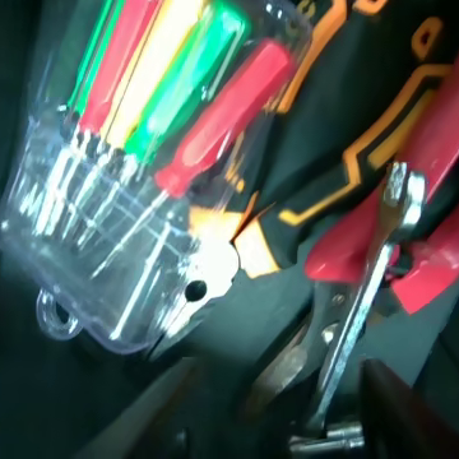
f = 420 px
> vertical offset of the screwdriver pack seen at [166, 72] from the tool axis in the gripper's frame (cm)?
6.1 cm up
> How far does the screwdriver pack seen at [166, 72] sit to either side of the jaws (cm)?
3.2 cm left
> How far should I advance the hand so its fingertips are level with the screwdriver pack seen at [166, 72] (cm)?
5.2 cm
